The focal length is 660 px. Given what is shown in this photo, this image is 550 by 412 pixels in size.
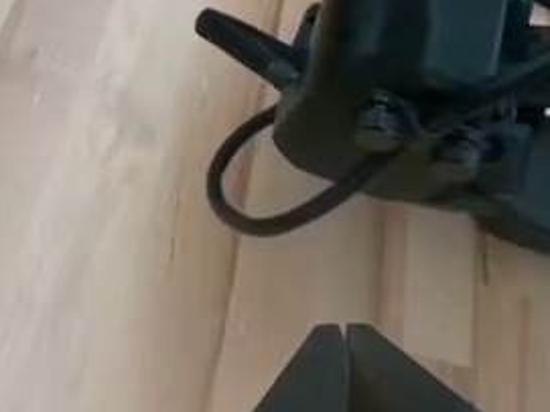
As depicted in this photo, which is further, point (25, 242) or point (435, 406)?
point (25, 242)

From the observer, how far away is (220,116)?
0.35 m

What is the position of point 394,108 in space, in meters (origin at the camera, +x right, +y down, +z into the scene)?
(0.034, -0.028, 0.188)

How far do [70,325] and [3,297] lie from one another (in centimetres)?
3.0

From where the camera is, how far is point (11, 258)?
281mm

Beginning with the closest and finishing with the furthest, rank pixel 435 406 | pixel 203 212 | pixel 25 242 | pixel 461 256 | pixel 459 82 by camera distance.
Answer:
1. pixel 435 406
2. pixel 459 82
3. pixel 25 242
4. pixel 203 212
5. pixel 461 256

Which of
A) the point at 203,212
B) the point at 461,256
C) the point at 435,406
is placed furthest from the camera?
the point at 461,256

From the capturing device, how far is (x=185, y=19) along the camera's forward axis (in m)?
0.38

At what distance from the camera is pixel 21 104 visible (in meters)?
0.32

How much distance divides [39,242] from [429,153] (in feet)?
0.57

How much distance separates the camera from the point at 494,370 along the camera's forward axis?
0.34 metres

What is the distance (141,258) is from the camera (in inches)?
11.90

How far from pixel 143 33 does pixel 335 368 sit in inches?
12.14

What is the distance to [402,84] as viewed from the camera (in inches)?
7.09

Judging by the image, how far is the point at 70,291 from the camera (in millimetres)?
284

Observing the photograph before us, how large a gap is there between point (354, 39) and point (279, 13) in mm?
237

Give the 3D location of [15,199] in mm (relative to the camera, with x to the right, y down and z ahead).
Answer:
(-115, -2, 294)

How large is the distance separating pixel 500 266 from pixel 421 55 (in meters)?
0.24

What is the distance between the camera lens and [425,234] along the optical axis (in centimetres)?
36.9

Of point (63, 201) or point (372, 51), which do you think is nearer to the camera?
point (372, 51)

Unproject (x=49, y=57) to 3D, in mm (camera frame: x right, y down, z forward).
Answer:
(-113, -74, 334)

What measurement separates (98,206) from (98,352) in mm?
69

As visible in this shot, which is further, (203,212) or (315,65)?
(203,212)
